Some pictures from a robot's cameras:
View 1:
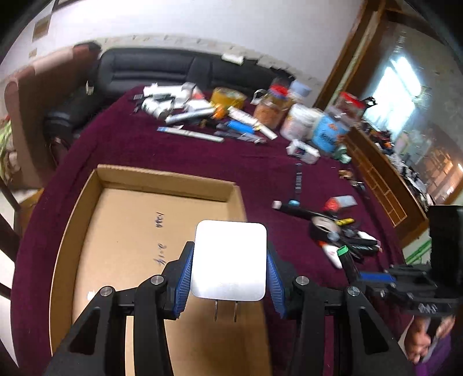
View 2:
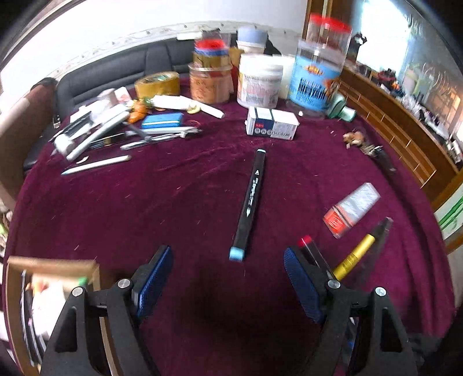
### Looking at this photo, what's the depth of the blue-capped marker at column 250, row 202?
approx. 18.1 cm

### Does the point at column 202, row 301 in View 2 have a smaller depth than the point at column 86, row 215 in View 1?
yes

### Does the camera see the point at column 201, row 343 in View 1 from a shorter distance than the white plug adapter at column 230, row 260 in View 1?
no

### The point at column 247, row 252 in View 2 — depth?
approx. 16.6 cm

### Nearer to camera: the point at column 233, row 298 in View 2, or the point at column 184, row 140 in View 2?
the point at column 233, row 298 in View 2

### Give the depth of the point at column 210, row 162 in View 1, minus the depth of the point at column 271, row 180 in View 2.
10.9 cm

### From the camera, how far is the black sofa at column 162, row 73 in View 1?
approx. 105.7 cm

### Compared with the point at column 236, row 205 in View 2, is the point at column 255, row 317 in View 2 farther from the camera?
no

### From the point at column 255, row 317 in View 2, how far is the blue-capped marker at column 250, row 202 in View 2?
approx. 11.3 cm

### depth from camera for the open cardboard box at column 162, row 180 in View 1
approx. 22.7 cm

